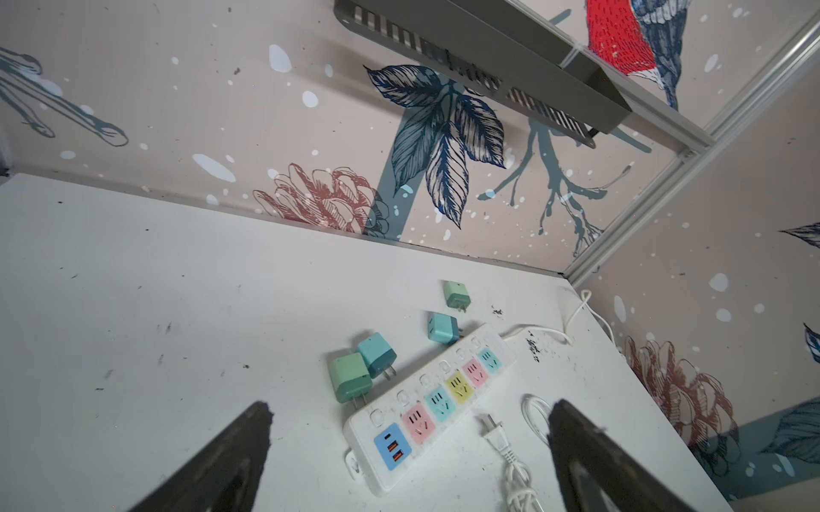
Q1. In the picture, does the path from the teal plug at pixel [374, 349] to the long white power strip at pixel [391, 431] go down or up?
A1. Down

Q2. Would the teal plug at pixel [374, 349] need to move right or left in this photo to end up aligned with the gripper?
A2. Right

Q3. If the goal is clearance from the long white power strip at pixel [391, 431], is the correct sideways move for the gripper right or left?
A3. Right

